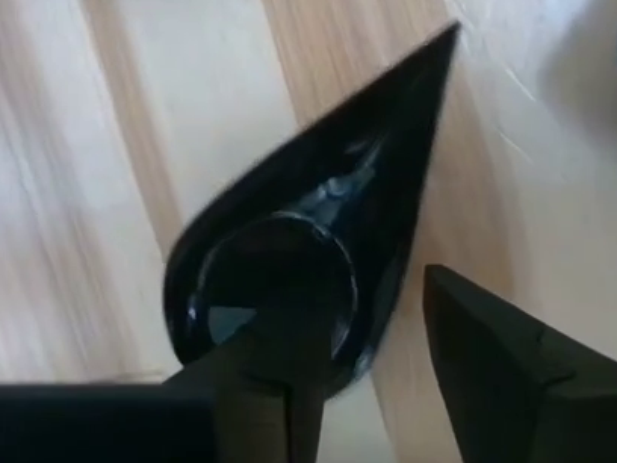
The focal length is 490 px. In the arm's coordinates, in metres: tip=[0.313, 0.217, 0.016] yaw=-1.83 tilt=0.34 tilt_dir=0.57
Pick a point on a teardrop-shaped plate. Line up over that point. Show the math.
Teardrop-shaped plate: pixel (295, 244)
Going straight down, the gripper lands at: (378, 282)
Error right in the image ≈ -0.017 m
Error up in the image ≈ 0.009 m
Image right, in the arm's axes = (cos(yaw), sin(yaw)) = (cos(-1.83), sin(-1.83)) = (-0.256, -0.967)
Image up, in the arm's axes = (-sin(yaw), cos(yaw)) = (0.967, -0.256)
Move = error right × image right + error up × image up = -0.017 × (-0.256, -0.967) + 0.009 × (0.967, -0.256) = (0.013, 0.014) m
Goal = tip + move = (0.313, 0.217) + (0.013, 0.014) = (0.326, 0.231) m
Distance to move = √(0.013² + 0.014²) = 0.019 m
Lined up before moving (within 0.02 m)? 0.019 < 0.02, so yes
